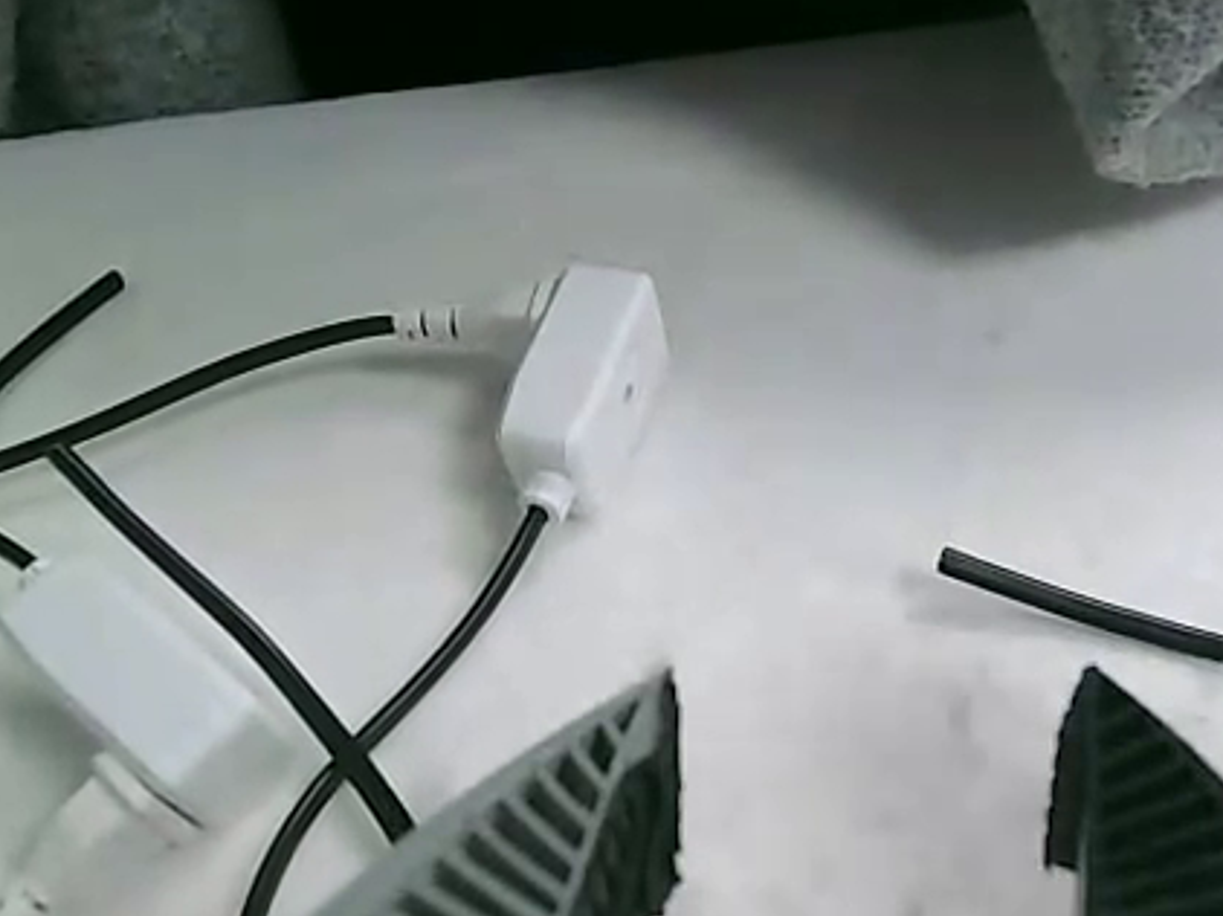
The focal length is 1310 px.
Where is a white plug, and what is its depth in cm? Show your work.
Location: (592, 375)
Endpoints: (538, 504), (634, 274)
Size in pixels = √((634 - 538)² + (504 - 274)²) = 249 px
Physical size ≈ 5.0 cm
Distance = focal length · physical size / size in pixels = 1310 · 5.0 / 249 = 26.3 cm
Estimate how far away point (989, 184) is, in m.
0.31
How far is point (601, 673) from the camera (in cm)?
24.1
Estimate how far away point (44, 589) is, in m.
0.23
